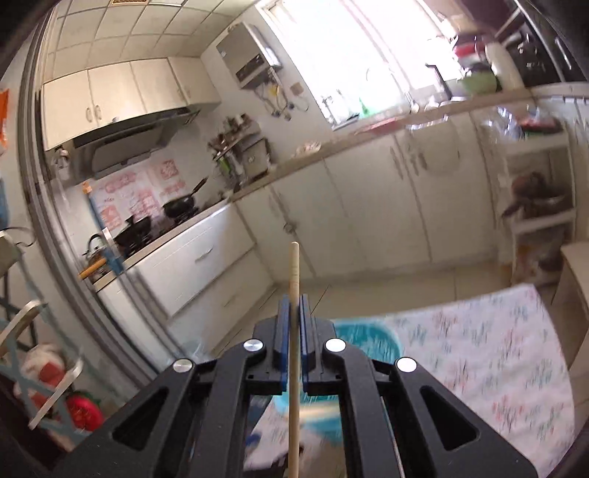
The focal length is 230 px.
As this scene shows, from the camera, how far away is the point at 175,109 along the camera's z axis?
1241 millimetres

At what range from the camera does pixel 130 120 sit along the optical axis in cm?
97.7

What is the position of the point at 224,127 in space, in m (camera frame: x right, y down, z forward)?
(-0.631, -1.061, 1.754)

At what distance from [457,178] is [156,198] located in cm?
197.7

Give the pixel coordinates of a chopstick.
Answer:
(293, 268)

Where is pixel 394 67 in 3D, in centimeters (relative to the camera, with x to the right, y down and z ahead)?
(64.6, -117.1, 102.0)

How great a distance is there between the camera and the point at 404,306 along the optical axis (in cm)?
95.8

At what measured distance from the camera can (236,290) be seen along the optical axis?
1417 millimetres

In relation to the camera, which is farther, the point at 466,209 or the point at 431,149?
the point at 466,209

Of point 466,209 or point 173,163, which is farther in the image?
point 173,163

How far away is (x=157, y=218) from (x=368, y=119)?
1.710m

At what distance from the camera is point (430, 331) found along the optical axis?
12.75 inches

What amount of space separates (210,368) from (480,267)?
121.5 cm

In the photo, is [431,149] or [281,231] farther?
[281,231]

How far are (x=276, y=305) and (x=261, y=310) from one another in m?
0.117

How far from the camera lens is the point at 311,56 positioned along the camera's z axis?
3.993 feet

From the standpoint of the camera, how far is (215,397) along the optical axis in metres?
0.053

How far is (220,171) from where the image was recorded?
1883 millimetres
